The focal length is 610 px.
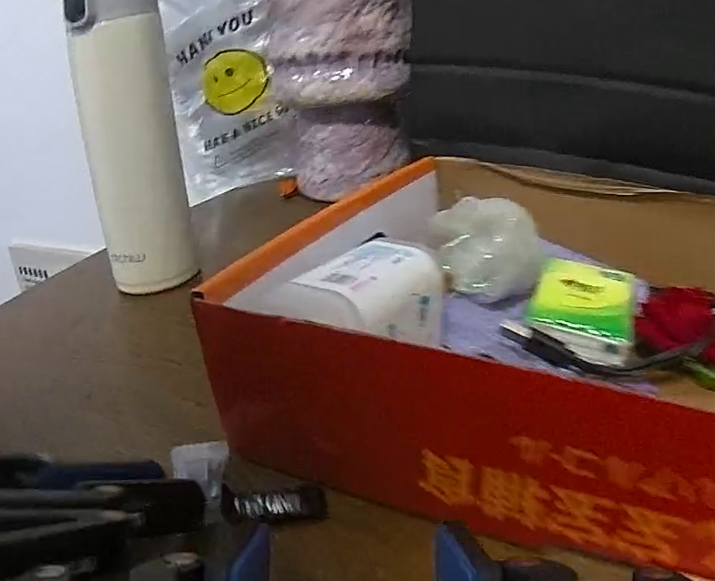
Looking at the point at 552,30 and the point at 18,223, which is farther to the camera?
the point at 18,223

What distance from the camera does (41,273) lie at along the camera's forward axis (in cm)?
111.9

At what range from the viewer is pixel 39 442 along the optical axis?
25.7cm

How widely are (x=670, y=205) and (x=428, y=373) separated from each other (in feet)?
0.77

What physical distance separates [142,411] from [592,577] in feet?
0.69

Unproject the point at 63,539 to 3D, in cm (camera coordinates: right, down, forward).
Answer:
(-6.5, 5.2, 11.3)

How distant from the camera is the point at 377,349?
173 millimetres

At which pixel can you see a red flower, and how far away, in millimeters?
(686, 317), 255 millimeters

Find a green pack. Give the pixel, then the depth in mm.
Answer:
(584, 301), 275 mm

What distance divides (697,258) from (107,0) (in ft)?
1.25

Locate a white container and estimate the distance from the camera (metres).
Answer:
(376, 292), 0.219 metres

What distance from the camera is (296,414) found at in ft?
0.67

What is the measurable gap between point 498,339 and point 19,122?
1.04 meters

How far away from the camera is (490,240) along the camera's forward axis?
1.014 ft

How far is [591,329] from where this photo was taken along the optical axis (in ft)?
0.85

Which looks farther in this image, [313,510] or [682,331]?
[682,331]

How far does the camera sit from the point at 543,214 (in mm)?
360

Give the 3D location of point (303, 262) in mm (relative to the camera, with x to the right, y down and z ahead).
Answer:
(-23, -12, 262)

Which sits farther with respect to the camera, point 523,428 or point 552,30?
point 552,30

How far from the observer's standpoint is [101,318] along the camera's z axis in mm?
378
